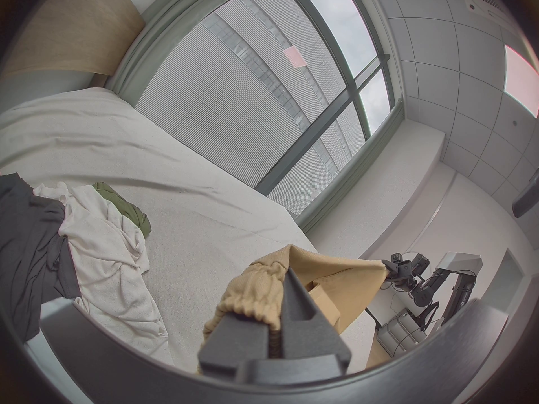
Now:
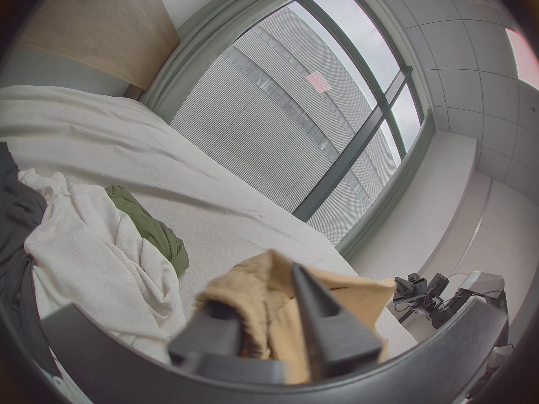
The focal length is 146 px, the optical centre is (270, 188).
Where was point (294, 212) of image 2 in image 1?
[256, 185]
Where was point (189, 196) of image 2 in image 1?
[152, 180]
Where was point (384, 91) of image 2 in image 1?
[354, 76]
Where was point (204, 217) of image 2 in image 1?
[163, 197]
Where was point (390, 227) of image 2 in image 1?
[349, 204]
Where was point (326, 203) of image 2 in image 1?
[287, 178]
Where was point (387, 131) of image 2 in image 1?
[353, 114]
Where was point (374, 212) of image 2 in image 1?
[334, 189]
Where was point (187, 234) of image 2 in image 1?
[150, 210]
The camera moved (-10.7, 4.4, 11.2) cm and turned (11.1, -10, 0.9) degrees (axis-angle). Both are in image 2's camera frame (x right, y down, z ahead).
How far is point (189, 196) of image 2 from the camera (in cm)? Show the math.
Match in image 1: (152, 180)
Lens distortion: too large to triangulate
Depth by eye: about 34.2 cm
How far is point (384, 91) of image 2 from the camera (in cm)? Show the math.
Match in image 1: (354, 76)
Lens distortion: too large to triangulate
Depth by eye: about 124.9 cm
